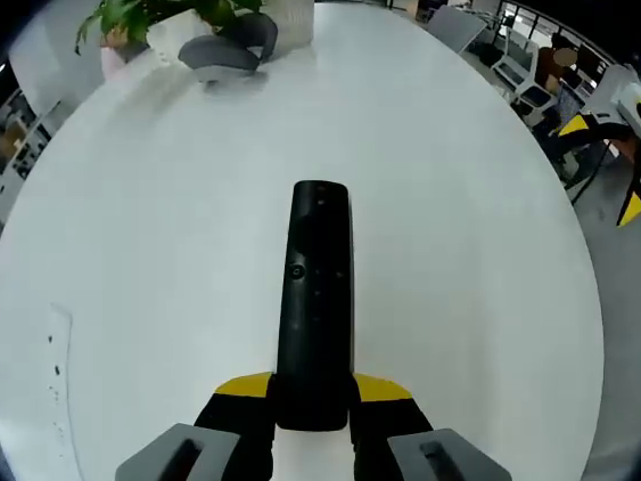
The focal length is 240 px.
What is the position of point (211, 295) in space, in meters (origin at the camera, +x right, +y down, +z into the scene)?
(-0.070, 0.035, 0.141)

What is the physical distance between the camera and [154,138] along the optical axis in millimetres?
218

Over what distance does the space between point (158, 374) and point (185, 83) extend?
1.321 ft

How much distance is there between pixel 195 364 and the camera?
0.121m

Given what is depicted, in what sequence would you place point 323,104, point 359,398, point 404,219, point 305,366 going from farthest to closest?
point 323,104 → point 404,219 → point 305,366 → point 359,398

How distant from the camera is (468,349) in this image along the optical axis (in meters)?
0.127

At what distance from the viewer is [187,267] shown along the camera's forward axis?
5.88 inches

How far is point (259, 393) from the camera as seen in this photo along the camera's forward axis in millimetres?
78

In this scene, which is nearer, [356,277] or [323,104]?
[356,277]

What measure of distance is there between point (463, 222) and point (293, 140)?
16.2 centimetres

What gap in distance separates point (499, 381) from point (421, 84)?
365 millimetres

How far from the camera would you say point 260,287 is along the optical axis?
14.4cm

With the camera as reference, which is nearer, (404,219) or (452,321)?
(452,321)

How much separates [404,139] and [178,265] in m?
0.225

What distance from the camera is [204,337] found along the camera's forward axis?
0.129 metres

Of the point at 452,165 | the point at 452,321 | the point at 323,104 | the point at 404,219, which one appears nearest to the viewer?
the point at 452,321

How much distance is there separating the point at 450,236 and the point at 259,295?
0.468 ft

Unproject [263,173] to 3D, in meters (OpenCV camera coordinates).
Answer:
(-0.046, -0.054, 0.186)

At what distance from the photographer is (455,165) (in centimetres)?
19.9

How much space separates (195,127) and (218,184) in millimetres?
105

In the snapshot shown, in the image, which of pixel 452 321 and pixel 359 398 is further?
pixel 452 321

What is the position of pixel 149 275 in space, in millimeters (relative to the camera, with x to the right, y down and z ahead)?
(-127, 24, 145)

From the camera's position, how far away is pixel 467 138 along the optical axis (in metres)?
0.222
